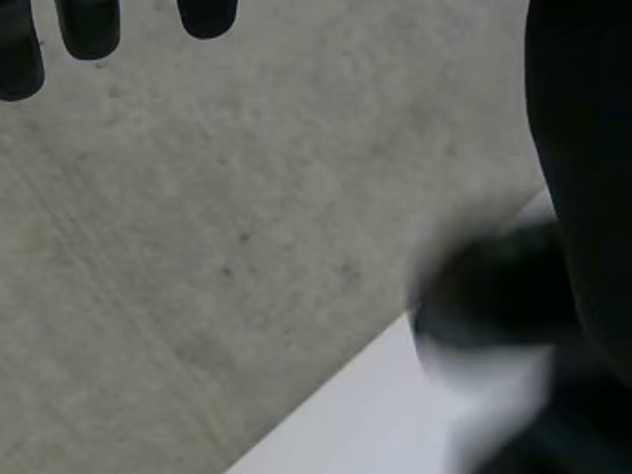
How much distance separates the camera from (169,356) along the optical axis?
65.5 cm

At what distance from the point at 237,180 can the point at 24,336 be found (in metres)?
0.26

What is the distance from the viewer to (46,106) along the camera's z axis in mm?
641

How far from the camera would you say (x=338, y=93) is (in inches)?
31.24

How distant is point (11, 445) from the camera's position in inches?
22.61

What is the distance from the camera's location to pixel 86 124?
0.66 metres

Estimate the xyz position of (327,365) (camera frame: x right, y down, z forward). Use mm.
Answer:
(11, 133, 731)

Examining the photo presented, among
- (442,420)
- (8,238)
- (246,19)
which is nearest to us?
(442,420)

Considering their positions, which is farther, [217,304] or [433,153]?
[433,153]

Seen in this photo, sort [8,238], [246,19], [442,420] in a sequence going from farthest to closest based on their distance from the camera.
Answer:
1. [246,19]
2. [8,238]
3. [442,420]

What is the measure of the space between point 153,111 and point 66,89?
8.4 centimetres

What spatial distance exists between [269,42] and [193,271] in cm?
25.8

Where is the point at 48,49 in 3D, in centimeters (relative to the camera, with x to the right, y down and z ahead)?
(-24.7, -17.3, 65.0)

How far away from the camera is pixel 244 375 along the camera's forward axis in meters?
0.69

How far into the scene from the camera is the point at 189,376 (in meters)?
0.66

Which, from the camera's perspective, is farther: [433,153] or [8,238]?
[433,153]

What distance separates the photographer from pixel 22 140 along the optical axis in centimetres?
62.5

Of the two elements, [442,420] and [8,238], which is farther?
[8,238]

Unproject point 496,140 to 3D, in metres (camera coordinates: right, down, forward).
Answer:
(0.209, -0.111, 0.886)

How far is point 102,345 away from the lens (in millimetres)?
627

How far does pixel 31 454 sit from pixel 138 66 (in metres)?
0.38

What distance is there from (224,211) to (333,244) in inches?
4.91

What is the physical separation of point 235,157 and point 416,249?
0.23 m
